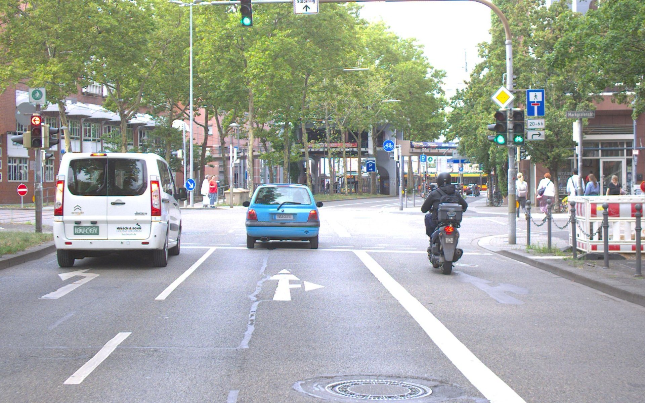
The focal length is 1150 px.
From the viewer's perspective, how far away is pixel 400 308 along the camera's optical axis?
541 inches

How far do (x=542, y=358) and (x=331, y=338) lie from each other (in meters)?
2.16

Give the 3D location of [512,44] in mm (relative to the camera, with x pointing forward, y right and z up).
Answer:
(57645, 9601, 7603)

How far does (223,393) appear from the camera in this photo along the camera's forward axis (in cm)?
823

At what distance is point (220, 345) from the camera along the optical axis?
416 inches

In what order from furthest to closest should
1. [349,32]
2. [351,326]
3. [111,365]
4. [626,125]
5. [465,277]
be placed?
[349,32]
[626,125]
[465,277]
[351,326]
[111,365]

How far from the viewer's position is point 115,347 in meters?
10.4

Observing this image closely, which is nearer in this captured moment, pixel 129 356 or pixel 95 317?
pixel 129 356

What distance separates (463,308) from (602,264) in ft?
20.7

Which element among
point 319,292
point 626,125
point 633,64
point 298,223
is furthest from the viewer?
point 626,125

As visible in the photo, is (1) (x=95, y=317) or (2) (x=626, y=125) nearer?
(1) (x=95, y=317)

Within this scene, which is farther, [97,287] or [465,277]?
[465,277]

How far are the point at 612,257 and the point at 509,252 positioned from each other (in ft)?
14.1

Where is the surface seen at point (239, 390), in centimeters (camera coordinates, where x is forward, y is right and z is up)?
(843, -59, -140)

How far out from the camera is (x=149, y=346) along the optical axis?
1047 centimetres

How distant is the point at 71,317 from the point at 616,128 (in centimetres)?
5239

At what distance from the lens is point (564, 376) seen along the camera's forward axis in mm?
9126

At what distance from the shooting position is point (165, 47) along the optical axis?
7922 cm

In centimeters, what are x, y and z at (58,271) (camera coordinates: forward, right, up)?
(1837, -418, -118)

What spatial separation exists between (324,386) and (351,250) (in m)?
15.9

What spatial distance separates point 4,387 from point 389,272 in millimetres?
11039

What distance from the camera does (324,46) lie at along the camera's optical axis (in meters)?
76.4

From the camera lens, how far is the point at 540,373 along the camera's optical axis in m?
9.35
